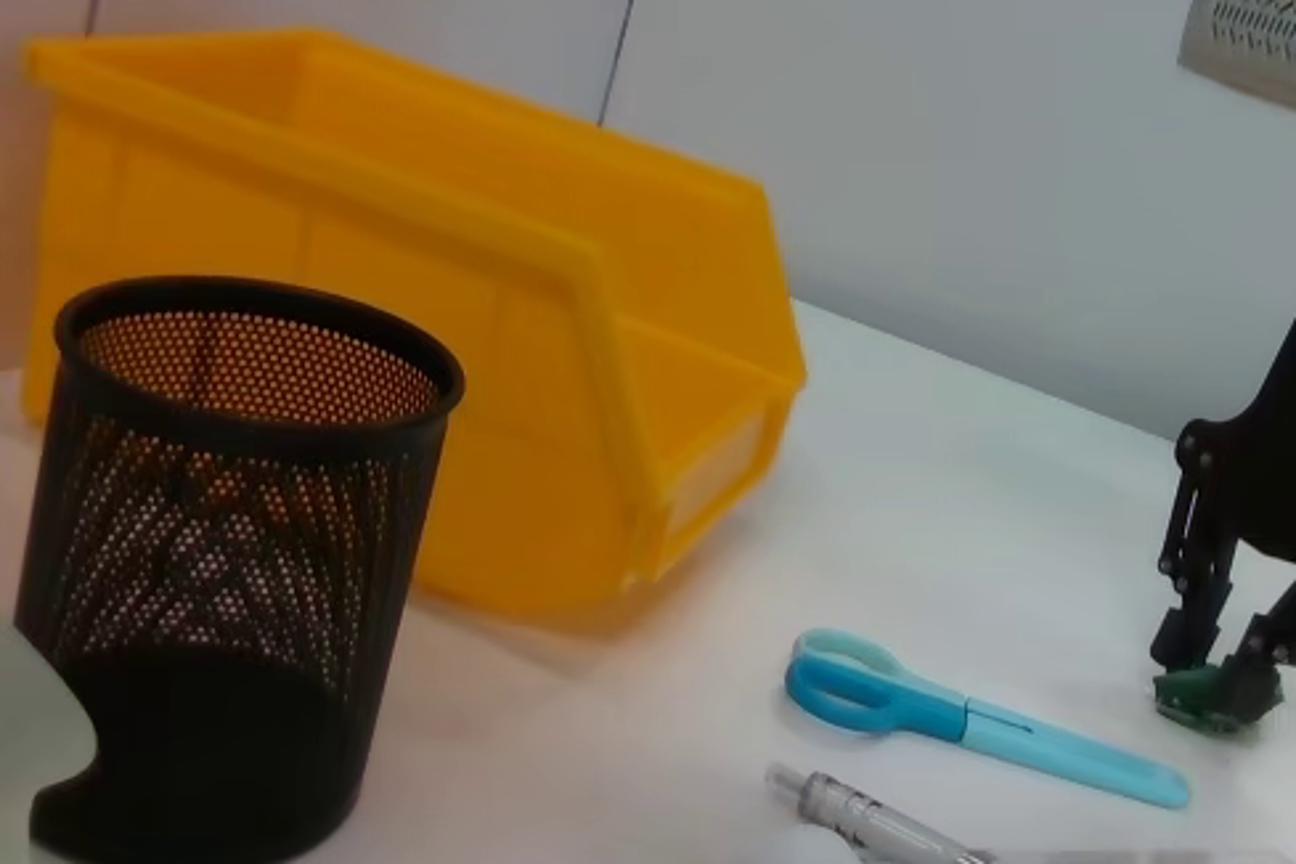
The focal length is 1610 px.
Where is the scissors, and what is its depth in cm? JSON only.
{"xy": [844, 679], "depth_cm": 47.7}
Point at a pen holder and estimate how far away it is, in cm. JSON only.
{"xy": [245, 430], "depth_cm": 30.9}
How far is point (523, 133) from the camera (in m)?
0.567
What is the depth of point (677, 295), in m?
0.559
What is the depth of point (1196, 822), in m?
0.469
